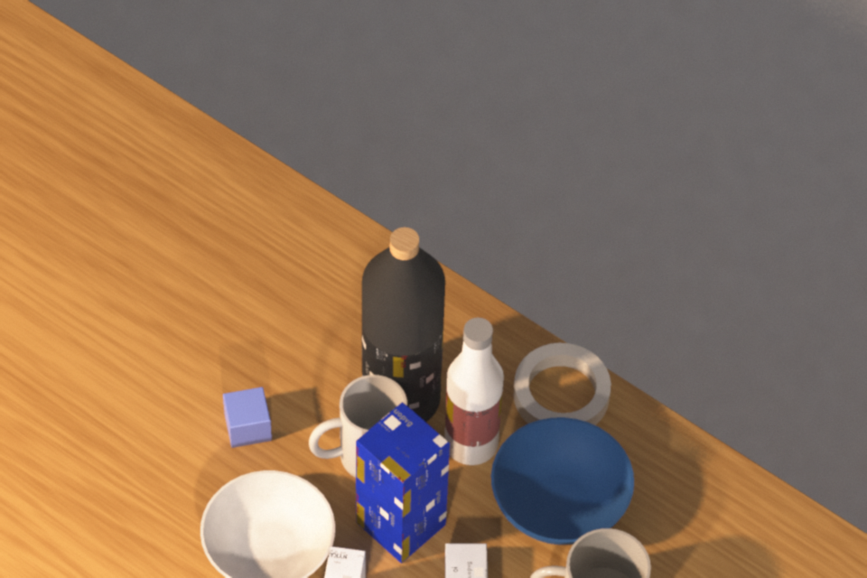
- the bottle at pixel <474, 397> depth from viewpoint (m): 3.0
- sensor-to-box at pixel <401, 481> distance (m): 2.9
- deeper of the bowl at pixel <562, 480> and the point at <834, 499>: point at <834, 499>
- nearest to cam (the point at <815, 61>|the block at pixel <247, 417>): block at pixel <247, 417>
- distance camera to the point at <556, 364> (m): 3.2
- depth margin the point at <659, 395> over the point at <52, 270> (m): 1.0
